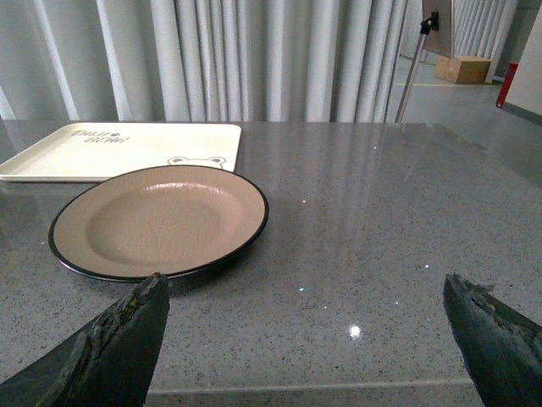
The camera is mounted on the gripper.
### Tell me how far into the scene the spot at pixel (273, 125) sits, measured from the camera.
78.3 cm from the camera.

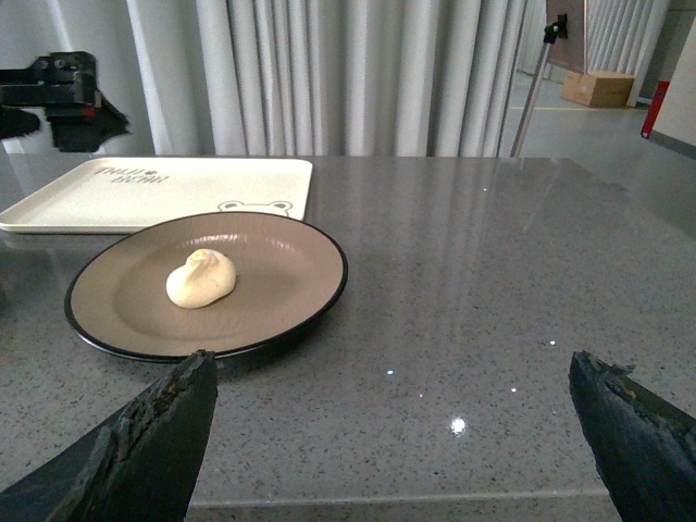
### Tell me how far into the scene the spot at pixel (33, 206) sits, measured from the camera.
58.3 cm from the camera.

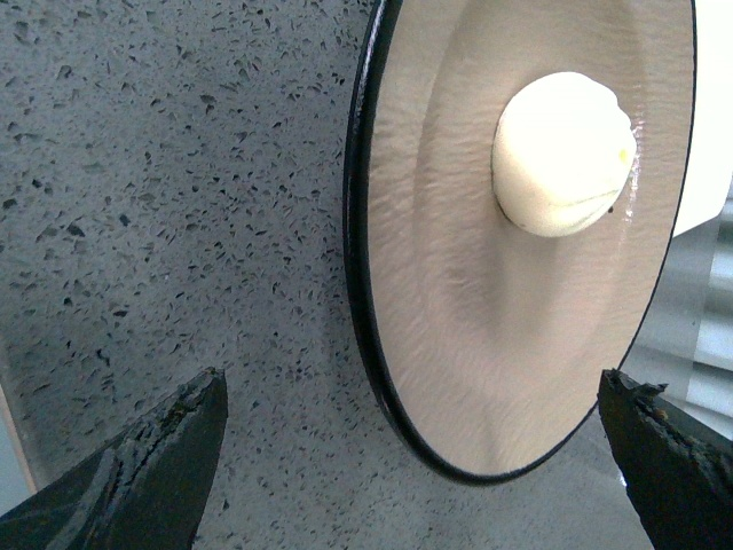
### Tell me how far into the scene the spot at pixel (330, 24) sits, measured from the camera.
13.7 cm from the camera.

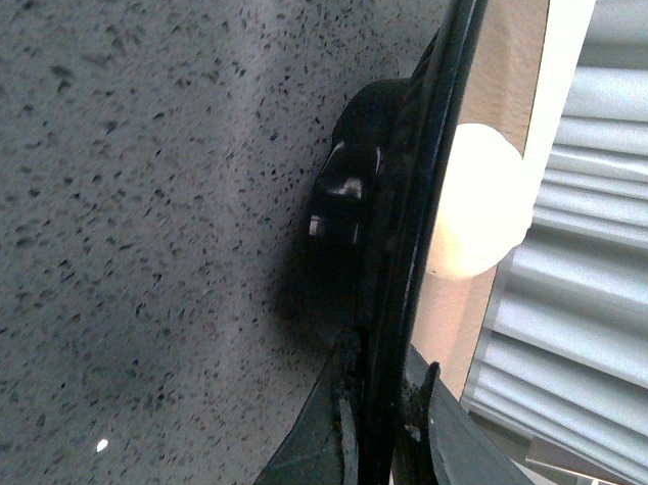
### Tell me how far into the scene the spot at pixel (271, 280) sits, measured from the camera.
14.4 cm from the camera.

